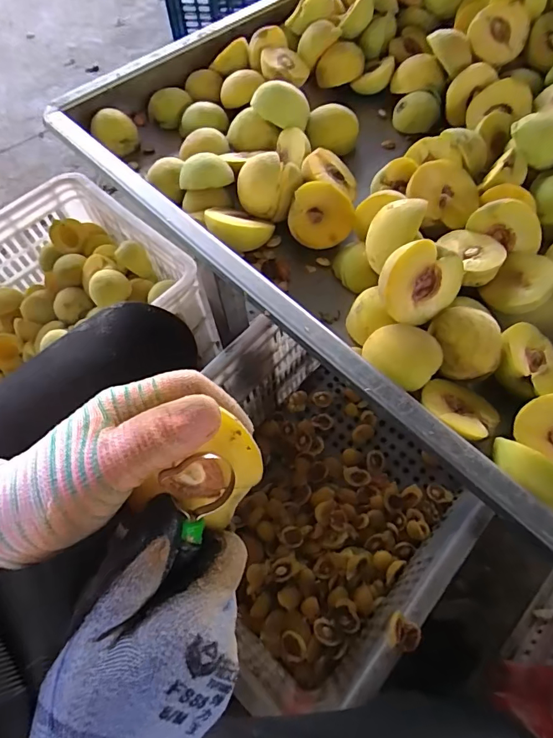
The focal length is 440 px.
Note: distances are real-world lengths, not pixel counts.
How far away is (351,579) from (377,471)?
17.8cm

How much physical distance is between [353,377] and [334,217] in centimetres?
19.4

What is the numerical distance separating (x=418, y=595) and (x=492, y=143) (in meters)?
0.486

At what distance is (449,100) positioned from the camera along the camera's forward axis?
1.781 feet

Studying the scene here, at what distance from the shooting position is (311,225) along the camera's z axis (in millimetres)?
449

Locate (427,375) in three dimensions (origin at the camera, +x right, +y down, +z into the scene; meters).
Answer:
(0.117, 0.005, 0.341)

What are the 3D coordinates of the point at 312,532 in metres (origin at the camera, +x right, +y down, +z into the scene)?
(0.055, 0.246, 0.663)

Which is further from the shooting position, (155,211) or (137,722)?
(155,211)

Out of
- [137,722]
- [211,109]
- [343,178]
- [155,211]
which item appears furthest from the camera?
[211,109]

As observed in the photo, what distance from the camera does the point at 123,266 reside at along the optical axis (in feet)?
2.276

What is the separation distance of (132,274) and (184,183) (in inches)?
10.72

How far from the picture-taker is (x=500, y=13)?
0.529 metres

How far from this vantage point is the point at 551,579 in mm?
646

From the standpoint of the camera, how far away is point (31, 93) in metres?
1.357

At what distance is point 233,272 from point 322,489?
43.7cm

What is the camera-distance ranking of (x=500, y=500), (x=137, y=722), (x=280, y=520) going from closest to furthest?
1. (x=137, y=722)
2. (x=500, y=500)
3. (x=280, y=520)

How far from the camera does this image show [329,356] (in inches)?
13.61

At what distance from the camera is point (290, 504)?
69.8 cm

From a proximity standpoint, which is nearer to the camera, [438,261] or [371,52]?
[438,261]

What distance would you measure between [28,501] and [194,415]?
0.268 ft

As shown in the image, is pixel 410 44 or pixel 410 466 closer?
pixel 410 44

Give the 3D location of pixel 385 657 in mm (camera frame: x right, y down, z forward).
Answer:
(99, 260, 397)

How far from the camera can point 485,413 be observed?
34.2cm
